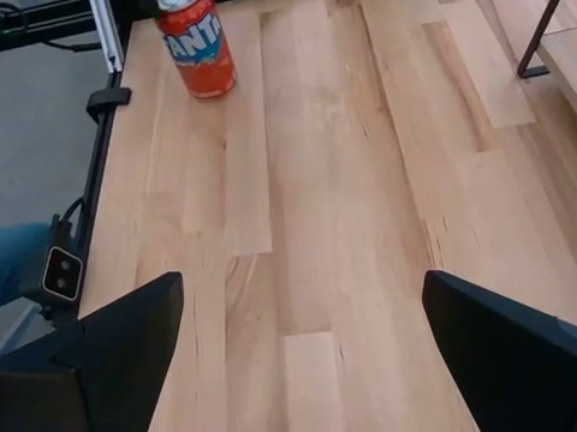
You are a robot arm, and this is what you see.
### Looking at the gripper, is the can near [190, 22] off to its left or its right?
left

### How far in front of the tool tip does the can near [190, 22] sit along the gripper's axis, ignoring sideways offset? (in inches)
13.2 inches

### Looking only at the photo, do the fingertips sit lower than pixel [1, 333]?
no

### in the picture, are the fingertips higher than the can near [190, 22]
no

